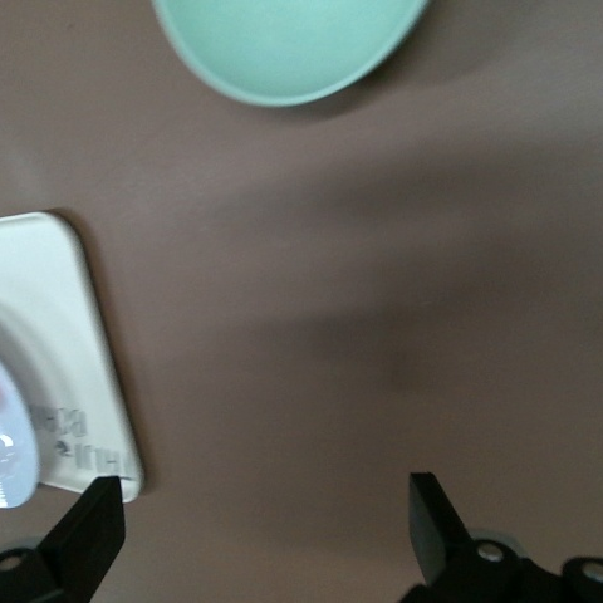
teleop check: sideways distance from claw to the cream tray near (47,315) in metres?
0.207 to the left
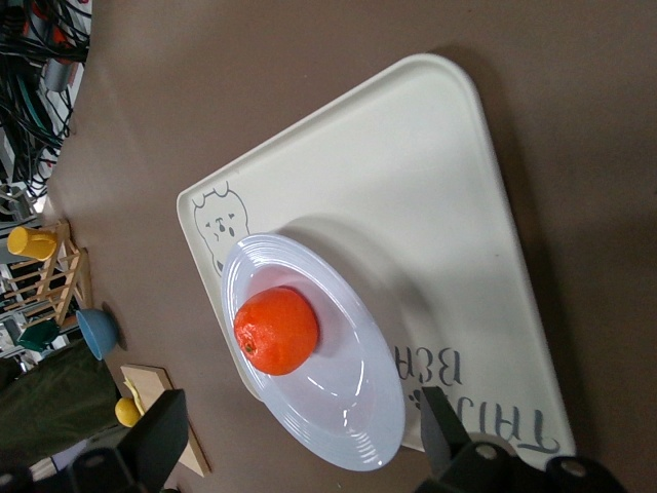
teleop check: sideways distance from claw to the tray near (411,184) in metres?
0.061 to the right
